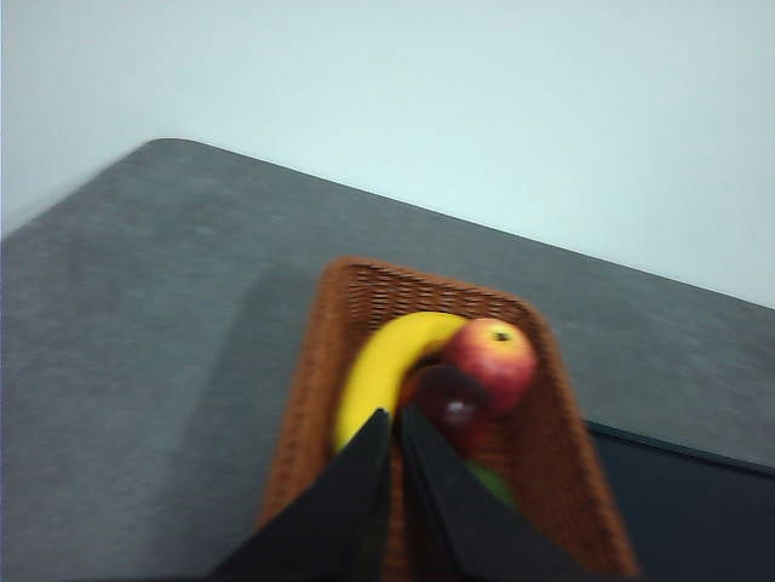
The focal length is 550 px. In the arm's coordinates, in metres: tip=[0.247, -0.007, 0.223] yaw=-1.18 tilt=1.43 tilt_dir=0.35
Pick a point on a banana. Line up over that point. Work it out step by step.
Banana: pixel (384, 367)
Spot straight below the gripper: below the picture
Offset right in the picture: about 0.028 m
Offset up in the picture: about 0.215 m
Picture right, in the arm's axes = (cos(yaw), sin(yaw)) = (cos(-1.18), sin(-1.18)) = (0.381, -0.925)
Picture up, in the arm's axes = (-sin(yaw), cos(yaw)) = (0.925, 0.381)
Move = offset right * picture right + offset up * picture up = 0.028 * (0.381, -0.925) + 0.215 * (0.925, 0.381) = (0.210, 0.056) m
Target = tip + move = (0.247, -0.007) + (0.210, 0.056) = (0.457, 0.049) m
Distance to move = sqrt(0.210^2 + 0.056^2) = 0.217 m
Lined up to begin with (within 0.02 m)? 0.217 >= 0.02, so no
